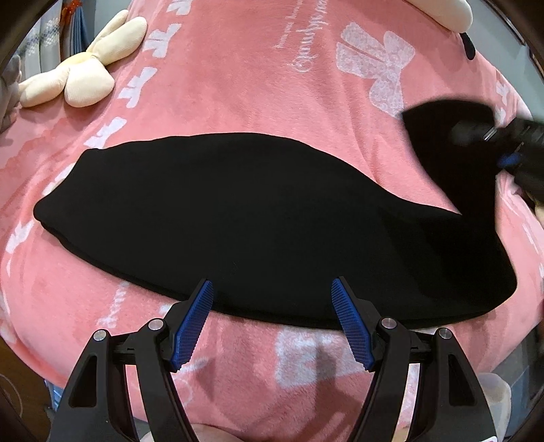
Question: Range to the surface at (384, 64)? A rough figure will do. Spell it out.
Answer: three hundred forty-five millimetres

Question: What is the distance between the camera and the surface at (348, 327)? A rough figure will do. Spell it out.
Answer: ninety-two millimetres

Question: How far is the surface at (309, 382) away from the surface at (109, 314)? A rough figure will do. Spell it out.
Answer: one hundred seventy-five millimetres

Question: Looking at this photo, what's the depth of the surface at (309, 382)? A rough figure will do. Spell it out.
Answer: one hundred twenty-two millimetres

Question: Work out how far the surface at (350, 310) is from the camera's viewpoint. A rough figure will do. Spell it out.
Answer: ninety-one millimetres

Question: What distance separates the surface at (384, 64) from the surface at (350, 310)? A rough figure will do. Spell it out.
Answer: five hundred sixty-six millimetres

Question: How far does the camera sit from the surface at (358, 120)? A rough figure will do. Spell it out.
Answer: three hundred eighty millimetres

Question: Could you estimate how far the surface at (109, 314) is from the camera? A rough figure will do. Spell it out.
Answer: one hundred thirty-two millimetres

